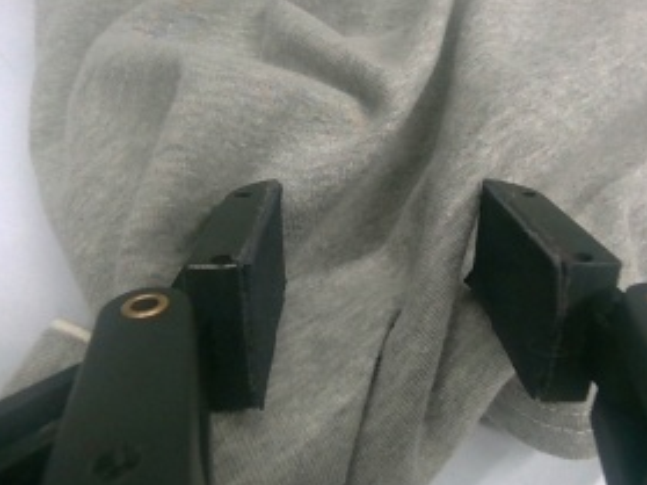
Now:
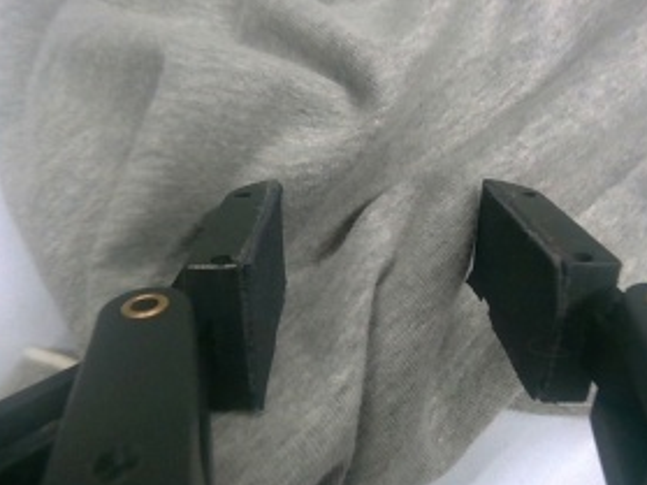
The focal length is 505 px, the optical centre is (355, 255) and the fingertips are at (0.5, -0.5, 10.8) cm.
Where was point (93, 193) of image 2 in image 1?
[120, 198]
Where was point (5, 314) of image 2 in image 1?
[38, 311]
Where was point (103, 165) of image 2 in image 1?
[129, 172]
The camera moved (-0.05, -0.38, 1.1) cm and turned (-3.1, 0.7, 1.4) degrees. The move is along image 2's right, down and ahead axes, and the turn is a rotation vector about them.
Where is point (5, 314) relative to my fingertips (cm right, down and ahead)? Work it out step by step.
In image 1: (38, 311)
Lens distortion: small
With the camera's turn undone = (38, 311) rotated by (3.1, -0.7, -1.4) degrees = (32, 292)
Shift in x = 32 − 5 = 27 px
Pixels from centre = 32 − 355 = -323 px
Depth = (focal length × move right − pixels from centre × move ahead) / shift = (505 × (-0.05) − (-323) × 1.1) / 27 = (-25.25 − (-355.3)) / 27 = 330.05 / 27 = 12.2 cm
Right of the camera = (x − centre x) × depth / focal length = (5 − 355) × 12.2 / 505 = -8.5 cm
Down from the camera = (y − centre y) × depth / focal length = (314 − 255) × 12.2 / 505 = 1.4 cm
From the fingertips = (right, down, depth) − fingertips = (-8.5, 1.4, 12.2) − (0.5, -0.5, 10.8) = (-9.0, 1.9, 1.4) cm
Between the fingers? no
